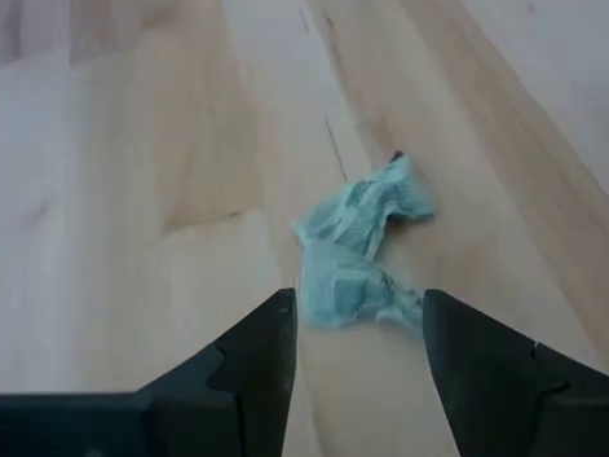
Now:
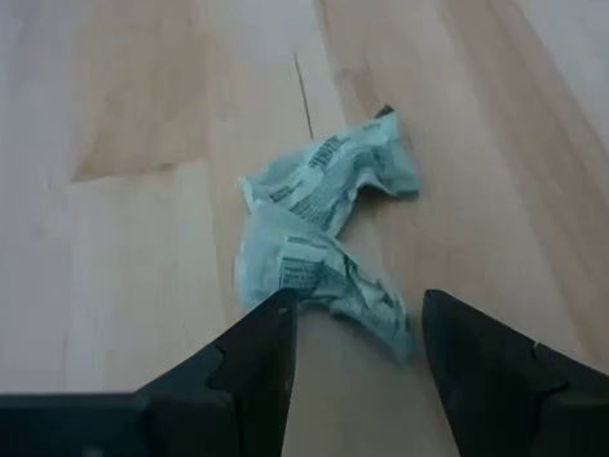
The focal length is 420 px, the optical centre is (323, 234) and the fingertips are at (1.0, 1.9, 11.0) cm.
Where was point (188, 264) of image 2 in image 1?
[260, 291]
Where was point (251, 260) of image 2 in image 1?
[310, 286]
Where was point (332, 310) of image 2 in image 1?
[378, 318]
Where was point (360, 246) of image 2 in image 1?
[393, 264]
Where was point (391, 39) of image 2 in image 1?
[399, 92]
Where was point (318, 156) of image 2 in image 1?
[352, 196]
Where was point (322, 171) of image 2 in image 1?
[356, 208]
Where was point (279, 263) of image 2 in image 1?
[333, 285]
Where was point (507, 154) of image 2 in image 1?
[503, 177]
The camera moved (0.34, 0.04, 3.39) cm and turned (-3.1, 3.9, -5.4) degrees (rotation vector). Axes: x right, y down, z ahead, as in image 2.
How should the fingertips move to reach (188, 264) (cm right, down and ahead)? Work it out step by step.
In image 1: (260, 291)
Lens distortion: small
With the camera's turn undone = (260, 291) rotated by (3.1, -3.9, 5.4) degrees = (227, 261)
Disparity in x = 227 − 188 = 39 px
Pixels from centre = 227 − 323 = -96 px
Depth = (focal length × move right − pixels from centre × move ahead) / disparity = (420 × 0.34 − (-96) × 3.39) / 39 = (142.8 − (-325.44)) / 39 = 468.24 / 39 = 12.0 cm
Right of the camera = (x − centre x) × depth / focal length = (188 − 323) × 12.0 / 420 = -3.9 cm
Down from the camera = (y − centre y) × depth / focal length = (264 − 234) × 12.0 / 420 = 0.9 cm
From the fingertips = (right, down, depth) − fingertips = (-3.9, 0.9, 12.0) − (1.0, 1.9, 11.0) = (-4.9, -1.0, 1.0) cm
Between the fingers? maybe
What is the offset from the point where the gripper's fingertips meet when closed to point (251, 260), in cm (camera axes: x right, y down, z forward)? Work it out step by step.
In image 1: (310, 286)
Lens distortion: small
With the camera's turn undone = (310, 286) rotated by (3.1, -3.9, 5.4) degrees = (278, 260)
Disparity in x = 278 − 251 = 27 px
Pixels from centre = 278 − 323 = -45 px
Depth = (focal length × move right − pixels from centre × move ahead) / disparity = (420 × 0.34 − (-45) × 3.39) / 27 = (142.8 − (-152.55)) / 27 = 295.35 / 27 = 10.9 cm
Right of the camera = (x − centre x) × depth / focal length = (251 − 323) × 10.9 / 420 = -1.9 cm
Down from the camera = (y − centre y) × depth / focal length = (260 − 234) × 10.9 / 420 = 0.7 cm
From the fingertips = (right, down, depth) − fingertips = (-1.9, 0.7, 10.9) − (1.0, 1.9, 11.0) = (-2.9, -1.2, -0.1) cm
Between the fingers? maybe
